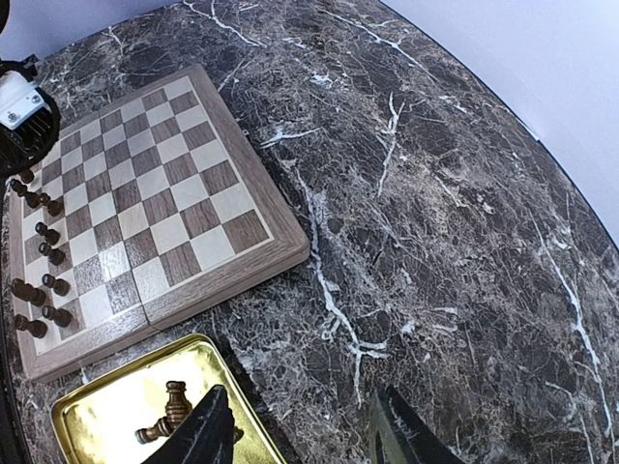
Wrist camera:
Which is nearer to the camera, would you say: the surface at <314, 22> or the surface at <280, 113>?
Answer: surface at <280, 113>
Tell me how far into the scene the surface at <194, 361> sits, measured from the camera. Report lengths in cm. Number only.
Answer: 24.6
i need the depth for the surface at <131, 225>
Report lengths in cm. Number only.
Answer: 27.2
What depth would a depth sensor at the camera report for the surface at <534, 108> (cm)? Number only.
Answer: 38.1
